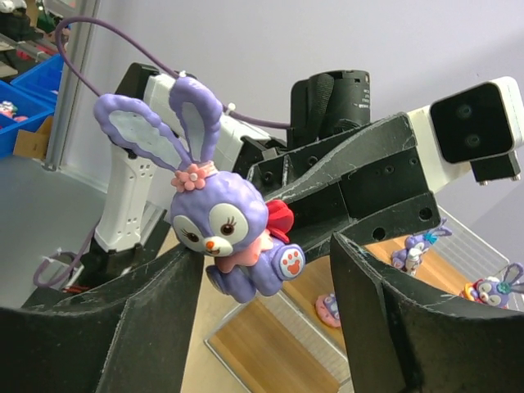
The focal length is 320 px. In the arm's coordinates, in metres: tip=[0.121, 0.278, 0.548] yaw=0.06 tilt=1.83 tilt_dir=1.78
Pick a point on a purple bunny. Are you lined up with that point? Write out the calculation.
Purple bunny: at (223, 220)
Spot straight below the gripper: below the image
Offset right in the image ≈ -0.029 m
Offset up in the image ≈ -0.031 m (measured in the arm's xy plane; from this camera angle, the point appears above the landing spot)
Image right, in the arm's axes = (cos(yaw), sin(yaw)) = (cos(0.06), sin(0.06)) = (0.998, 0.060)
Image up, in the arm's axes = (-sin(yaw), cos(yaw)) = (-0.060, 0.998)
Move = offset right * image right + offset up * image up = -0.029 * (0.998, 0.060) + (-0.031) * (-0.060, 0.998) = (-0.027, -0.033) m
Goal = tip + move = (0.121, 0.278) + (-0.027, -0.033) = (0.094, 0.245) m
Distance to move = sqrt((-0.027)^2 + (-0.033)^2) = 0.043 m
Lined up (within 0.02 m)? 0.043 >= 0.02, so no
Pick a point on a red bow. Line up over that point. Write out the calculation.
Red bow: at (281, 220)
Spot straight below the gripper: below the image
Offset right in the image ≈ -0.005 m
Offset up in the image ≈ -0.012 m (measured in the arm's xy plane; from this camera angle, the point appears above the landing spot)
Image right, in the arm's axes = (cos(yaw), sin(yaw)) = (cos(0.06), sin(0.06)) = (0.998, 0.060)
Image up, in the arm's axes = (-sin(yaw), cos(yaw)) = (-0.060, 0.998)
Move = offset right * image right + offset up * image up = -0.005 * (0.998, 0.060) + (-0.012) * (-0.060, 0.998) = (-0.004, -0.012) m
Goal = tip + move = (0.121, 0.278) + (-0.004, -0.012) = (0.117, 0.266) m
Distance to move = sqrt((-0.004)^2 + (-0.012)^2) = 0.013 m
Lined up to begin with (within 0.02 m)? 0.013 < 0.02, so yes
